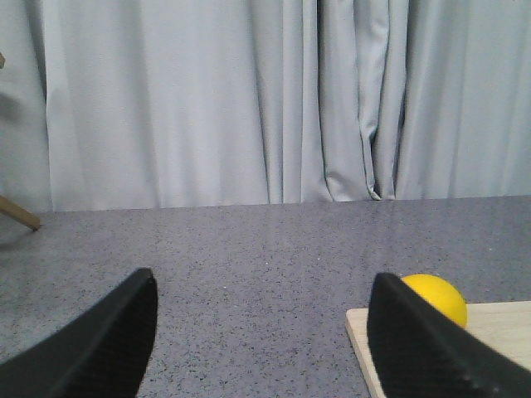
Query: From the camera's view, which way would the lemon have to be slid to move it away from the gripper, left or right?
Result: right
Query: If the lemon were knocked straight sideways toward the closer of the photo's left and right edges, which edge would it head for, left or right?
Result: right
